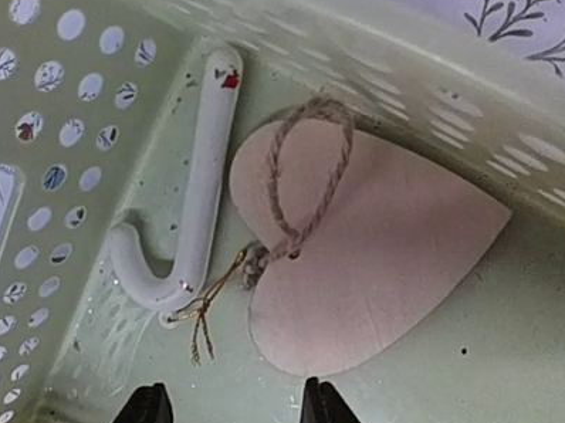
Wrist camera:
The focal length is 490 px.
width of the wooden disc ornament at <402, 230> (cm):
7.0
measured depth of the wooden disc ornament at <402, 230> (cm):
12.6
